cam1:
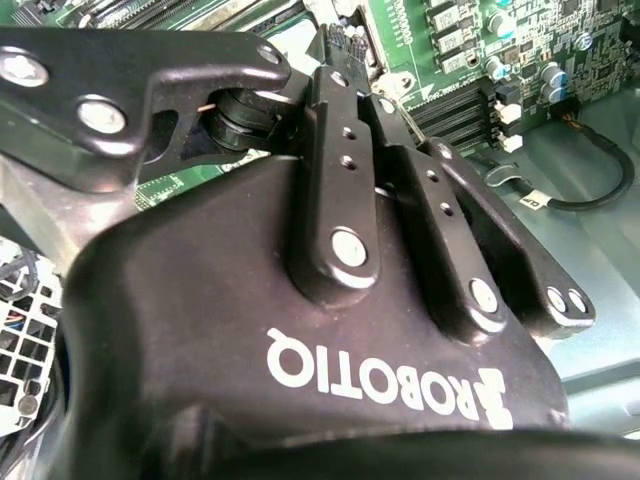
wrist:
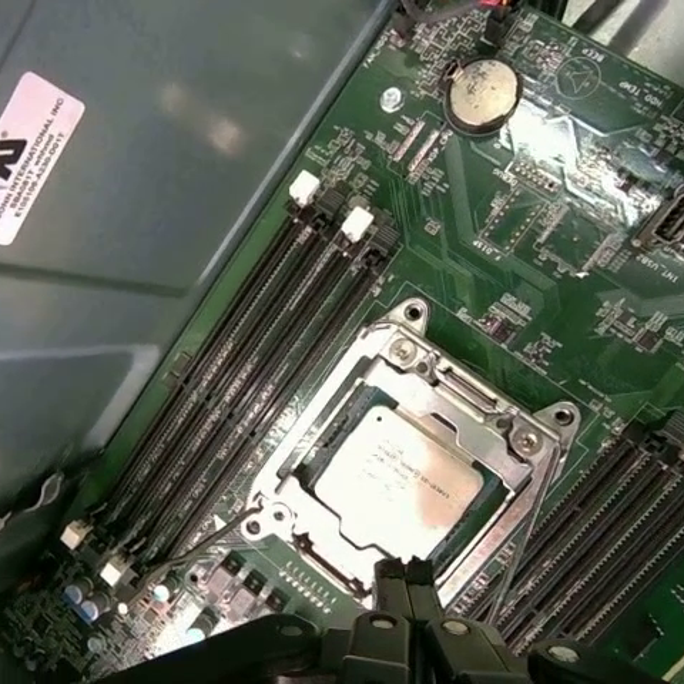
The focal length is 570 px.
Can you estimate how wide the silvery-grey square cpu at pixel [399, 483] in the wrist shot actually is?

Approximately 4.2 centimeters.

